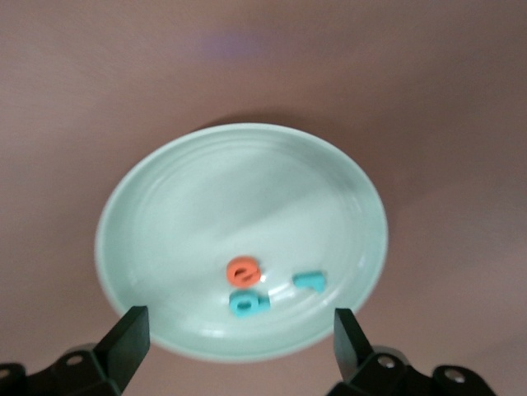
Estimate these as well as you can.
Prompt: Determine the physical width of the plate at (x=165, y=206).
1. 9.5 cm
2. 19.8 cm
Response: 2.

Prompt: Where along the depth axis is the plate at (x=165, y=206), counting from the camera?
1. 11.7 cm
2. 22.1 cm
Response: 2.

